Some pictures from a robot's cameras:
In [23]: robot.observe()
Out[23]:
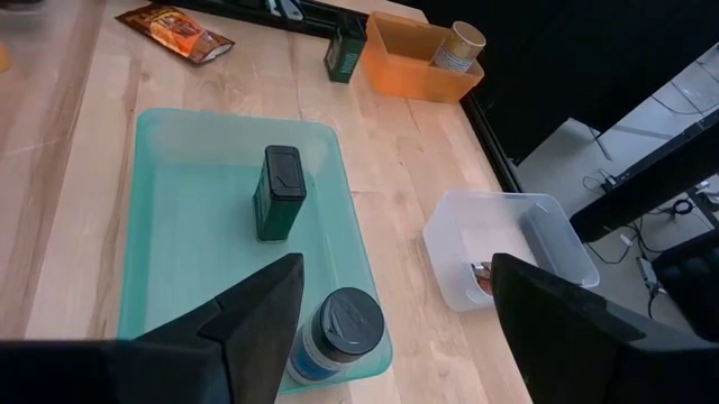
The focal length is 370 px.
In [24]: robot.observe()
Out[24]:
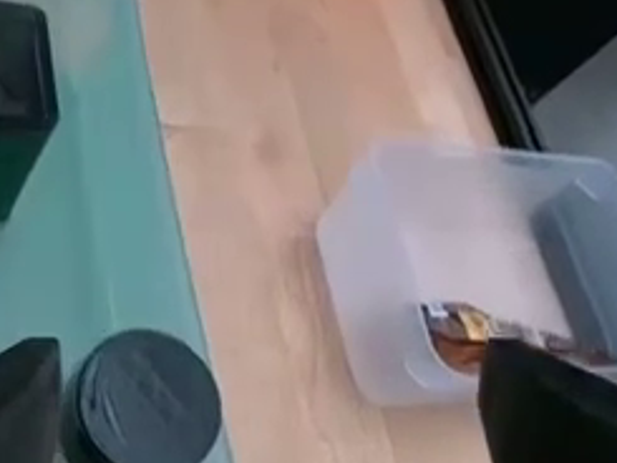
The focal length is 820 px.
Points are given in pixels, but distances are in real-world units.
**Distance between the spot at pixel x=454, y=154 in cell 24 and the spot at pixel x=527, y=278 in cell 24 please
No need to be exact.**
11 cm

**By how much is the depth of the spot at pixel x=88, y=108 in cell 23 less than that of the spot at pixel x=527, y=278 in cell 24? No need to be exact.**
14 cm

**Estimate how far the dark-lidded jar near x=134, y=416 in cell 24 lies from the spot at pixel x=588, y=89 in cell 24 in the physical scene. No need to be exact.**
238 cm

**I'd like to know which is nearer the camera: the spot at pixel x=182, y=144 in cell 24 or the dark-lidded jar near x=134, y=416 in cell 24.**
The dark-lidded jar near x=134, y=416 in cell 24

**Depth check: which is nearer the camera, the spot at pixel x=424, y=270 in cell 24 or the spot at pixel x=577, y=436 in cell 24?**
The spot at pixel x=577, y=436 in cell 24

